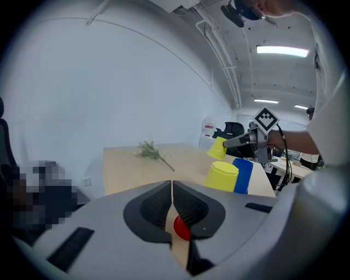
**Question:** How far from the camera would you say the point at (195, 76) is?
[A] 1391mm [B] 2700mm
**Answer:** A

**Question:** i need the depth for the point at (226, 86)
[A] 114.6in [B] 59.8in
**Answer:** A

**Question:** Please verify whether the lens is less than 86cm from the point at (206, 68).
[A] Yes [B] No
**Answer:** B

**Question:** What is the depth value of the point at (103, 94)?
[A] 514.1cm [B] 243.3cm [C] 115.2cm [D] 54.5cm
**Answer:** D

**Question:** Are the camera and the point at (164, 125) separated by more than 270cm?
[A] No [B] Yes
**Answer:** A

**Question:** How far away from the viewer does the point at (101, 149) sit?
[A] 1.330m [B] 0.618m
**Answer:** B

